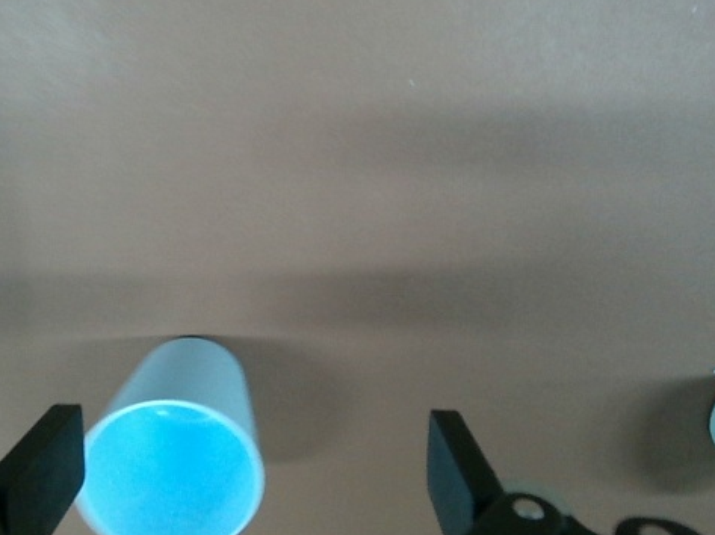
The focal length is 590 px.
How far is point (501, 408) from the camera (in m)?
0.336
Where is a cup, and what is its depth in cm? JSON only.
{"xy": [173, 488], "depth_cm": 28.2}
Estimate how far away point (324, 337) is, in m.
0.321
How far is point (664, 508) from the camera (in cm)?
35.8
